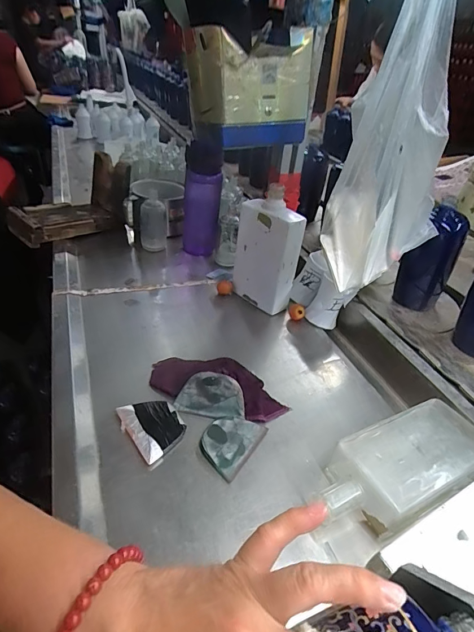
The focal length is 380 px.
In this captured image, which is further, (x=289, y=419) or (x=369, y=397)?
(x=369, y=397)

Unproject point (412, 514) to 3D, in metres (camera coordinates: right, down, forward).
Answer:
(0.163, 0.184, 0.357)

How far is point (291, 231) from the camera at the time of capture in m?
0.587

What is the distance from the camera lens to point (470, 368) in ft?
1.876

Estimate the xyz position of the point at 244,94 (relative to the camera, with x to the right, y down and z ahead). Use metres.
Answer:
(0.010, -0.294, 0.511)

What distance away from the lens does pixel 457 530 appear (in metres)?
0.345

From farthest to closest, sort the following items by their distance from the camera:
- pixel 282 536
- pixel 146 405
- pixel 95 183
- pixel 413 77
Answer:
pixel 95 183 → pixel 146 405 → pixel 413 77 → pixel 282 536

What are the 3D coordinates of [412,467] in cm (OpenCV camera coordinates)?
(17.9, 15.5, 39.3)

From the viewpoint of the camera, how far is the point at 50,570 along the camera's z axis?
0.672 ft

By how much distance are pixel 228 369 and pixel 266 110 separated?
356mm

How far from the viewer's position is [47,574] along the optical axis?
0.204m

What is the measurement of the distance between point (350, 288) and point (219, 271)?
0.354 meters

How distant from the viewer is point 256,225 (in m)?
0.621

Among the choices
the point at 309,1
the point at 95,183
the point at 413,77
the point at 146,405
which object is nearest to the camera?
the point at 413,77

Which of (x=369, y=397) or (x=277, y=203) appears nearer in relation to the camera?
(x=369, y=397)

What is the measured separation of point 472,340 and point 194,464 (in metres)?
0.463

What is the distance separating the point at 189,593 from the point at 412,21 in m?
0.491

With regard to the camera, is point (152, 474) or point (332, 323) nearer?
point (152, 474)

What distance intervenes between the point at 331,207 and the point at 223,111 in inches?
8.08

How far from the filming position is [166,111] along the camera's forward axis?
6.717ft

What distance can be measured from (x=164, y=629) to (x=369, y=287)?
2.205ft

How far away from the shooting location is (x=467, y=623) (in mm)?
219

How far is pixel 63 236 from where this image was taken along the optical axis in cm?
79.1
